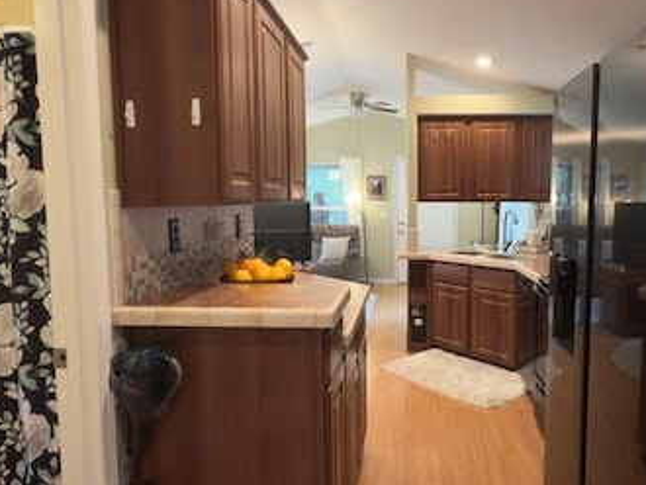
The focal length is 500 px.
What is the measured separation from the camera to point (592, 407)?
4.40 ft

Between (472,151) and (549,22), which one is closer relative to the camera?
(549,22)

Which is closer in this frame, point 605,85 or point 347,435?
point 605,85

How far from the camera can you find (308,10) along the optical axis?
3.95 m

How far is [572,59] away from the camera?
147 inches

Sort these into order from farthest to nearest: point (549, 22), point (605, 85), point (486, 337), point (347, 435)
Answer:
point (486, 337)
point (549, 22)
point (347, 435)
point (605, 85)

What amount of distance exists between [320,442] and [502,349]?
2750 millimetres

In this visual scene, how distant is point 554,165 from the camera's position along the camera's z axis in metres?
1.76

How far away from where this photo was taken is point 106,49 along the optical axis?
1554mm

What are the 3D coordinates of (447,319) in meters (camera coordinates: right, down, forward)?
(1.13, 0.68, 4.26)

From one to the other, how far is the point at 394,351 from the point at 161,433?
3165mm

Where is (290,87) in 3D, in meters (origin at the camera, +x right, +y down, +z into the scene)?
(-0.14, -0.77, 2.49)

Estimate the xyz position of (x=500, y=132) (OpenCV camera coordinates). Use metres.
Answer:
(1.72, -1.05, 4.55)

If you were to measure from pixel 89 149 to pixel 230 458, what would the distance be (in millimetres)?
997

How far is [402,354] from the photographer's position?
439 cm

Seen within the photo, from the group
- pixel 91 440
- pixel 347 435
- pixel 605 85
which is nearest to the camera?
pixel 605 85

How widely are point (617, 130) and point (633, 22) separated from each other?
2.36 m

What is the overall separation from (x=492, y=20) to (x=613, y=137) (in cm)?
254

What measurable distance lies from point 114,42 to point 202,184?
0.49 m

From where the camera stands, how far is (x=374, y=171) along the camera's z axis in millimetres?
8426

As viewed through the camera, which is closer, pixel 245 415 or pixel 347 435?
pixel 245 415

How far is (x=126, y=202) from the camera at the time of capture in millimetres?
1613

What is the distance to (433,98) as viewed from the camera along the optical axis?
183 inches
